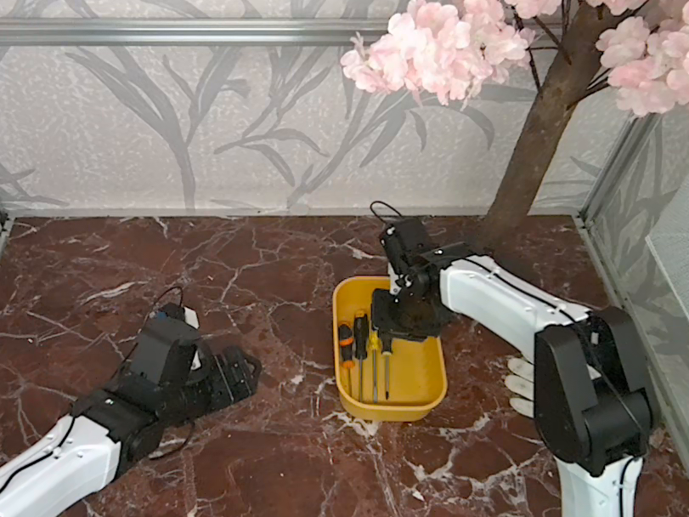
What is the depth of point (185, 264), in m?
1.15
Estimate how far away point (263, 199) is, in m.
1.25
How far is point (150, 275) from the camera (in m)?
1.14
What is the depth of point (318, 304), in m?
1.10
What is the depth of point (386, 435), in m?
0.94
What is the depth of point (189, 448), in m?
0.92
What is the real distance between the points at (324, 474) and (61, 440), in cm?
45.6
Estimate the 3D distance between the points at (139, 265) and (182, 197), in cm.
18.2
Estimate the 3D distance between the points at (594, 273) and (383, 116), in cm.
48.3
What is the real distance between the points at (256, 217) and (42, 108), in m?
0.44
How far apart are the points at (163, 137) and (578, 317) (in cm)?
78.6
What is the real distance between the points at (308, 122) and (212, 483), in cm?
62.8
